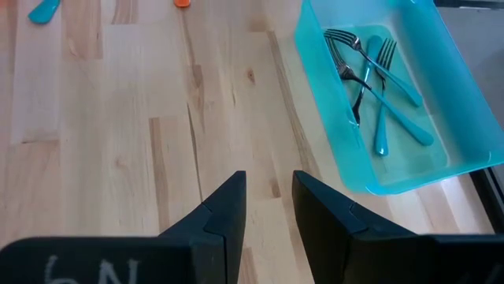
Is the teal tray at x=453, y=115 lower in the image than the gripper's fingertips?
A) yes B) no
B) no
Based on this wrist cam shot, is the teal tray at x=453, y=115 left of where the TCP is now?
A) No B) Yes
A) No
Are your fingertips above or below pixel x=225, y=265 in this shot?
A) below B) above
B) above
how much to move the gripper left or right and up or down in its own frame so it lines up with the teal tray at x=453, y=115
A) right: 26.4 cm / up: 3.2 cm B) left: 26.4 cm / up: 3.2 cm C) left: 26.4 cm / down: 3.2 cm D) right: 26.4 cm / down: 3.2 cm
D) right: 26.4 cm / down: 3.2 cm
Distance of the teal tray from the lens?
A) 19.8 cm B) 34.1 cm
B) 34.1 cm
